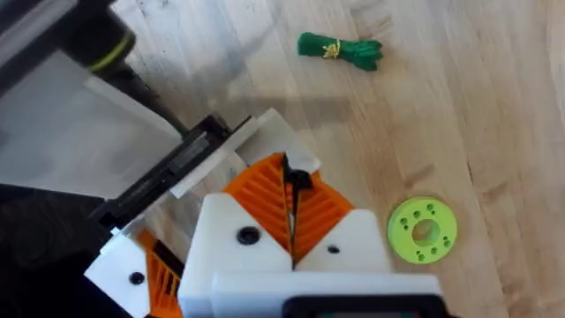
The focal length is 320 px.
How far is the green disc @ 422,222 located from the small dark screw @ 248,234 in inches?
14.4 in

Width across the green disc @ 422,222, please. Give it in inches.
3.5 in

When you look at this picture and think about how far things are from the camera, which would you say is nearer, the green disc @ 422,222 or the small dark screw @ 248,234?
The small dark screw

